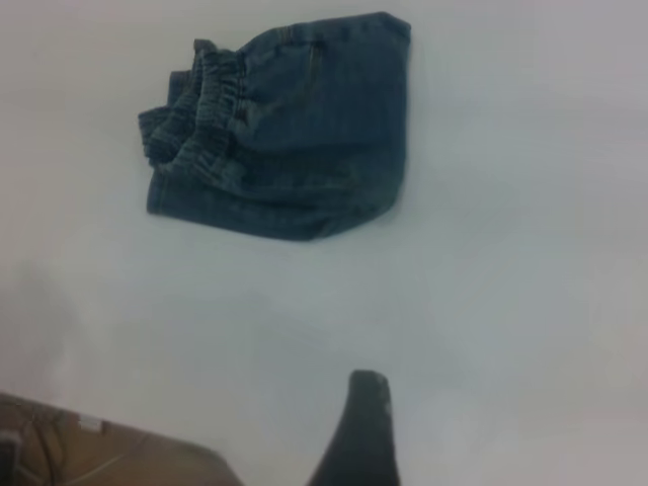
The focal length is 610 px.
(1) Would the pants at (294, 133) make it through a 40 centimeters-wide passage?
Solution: yes
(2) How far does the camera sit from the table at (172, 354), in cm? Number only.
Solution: 60.1
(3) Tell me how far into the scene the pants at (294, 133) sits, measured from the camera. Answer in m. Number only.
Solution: 0.610
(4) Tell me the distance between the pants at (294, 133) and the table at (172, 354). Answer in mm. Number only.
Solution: 248
